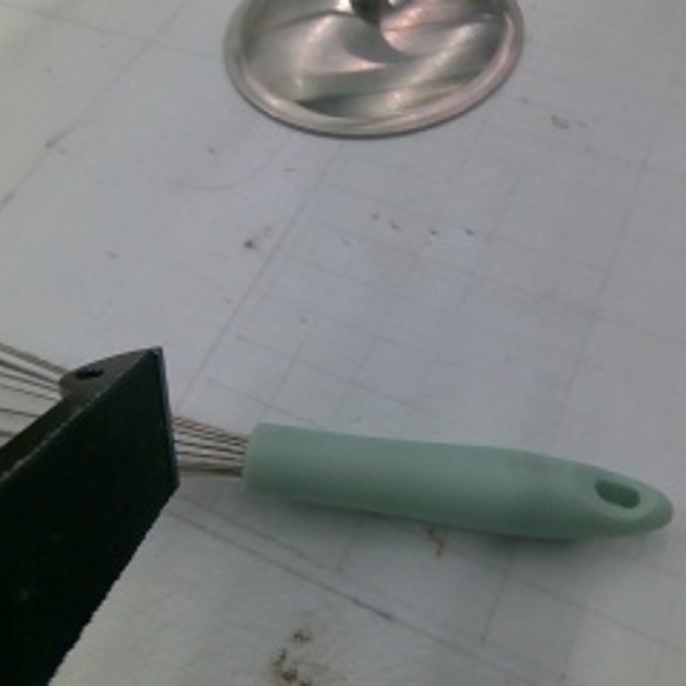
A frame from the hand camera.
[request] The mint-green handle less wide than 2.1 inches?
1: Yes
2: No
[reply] 1: Yes
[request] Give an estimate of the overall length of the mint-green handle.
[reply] 5 inches.
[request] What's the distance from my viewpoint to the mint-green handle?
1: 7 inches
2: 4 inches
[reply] 1: 7 inches
